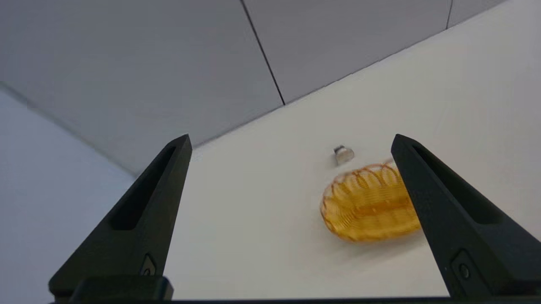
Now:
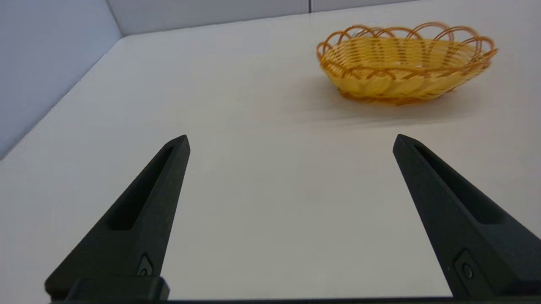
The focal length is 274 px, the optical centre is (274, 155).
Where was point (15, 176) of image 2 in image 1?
out of view
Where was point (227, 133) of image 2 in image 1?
[281, 290]
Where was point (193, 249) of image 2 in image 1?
out of view
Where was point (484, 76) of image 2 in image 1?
hidden
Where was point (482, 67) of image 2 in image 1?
hidden
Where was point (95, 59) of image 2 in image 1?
hidden
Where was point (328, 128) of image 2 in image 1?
[349, 268]
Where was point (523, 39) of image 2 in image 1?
[465, 117]
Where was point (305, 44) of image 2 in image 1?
[299, 159]
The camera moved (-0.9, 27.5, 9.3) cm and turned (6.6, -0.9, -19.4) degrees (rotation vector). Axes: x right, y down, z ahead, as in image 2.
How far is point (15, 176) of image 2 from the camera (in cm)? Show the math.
Same point in image 1: out of view, so can't triangulate
Estimated depth ~ 29.4 cm
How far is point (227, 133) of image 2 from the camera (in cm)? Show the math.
Same point in image 1: (281, 290)
Lens distortion: small
With the camera's turn undone = (281, 290) rotated by (-6.6, 0.9, 19.4) degrees = (232, 326)
Parallax in y = 326 - 133 = 193 px
Pixels from centre = 326 - 155 = 171 px
Depth = (focal length * move down - pixels from centre * move ahead) / parallax = (274 * 27.5 - 171 * 9.3) / 193 = (7535 - 1590.3) / 193 = 5944.7 / 193 = 30.8 cm
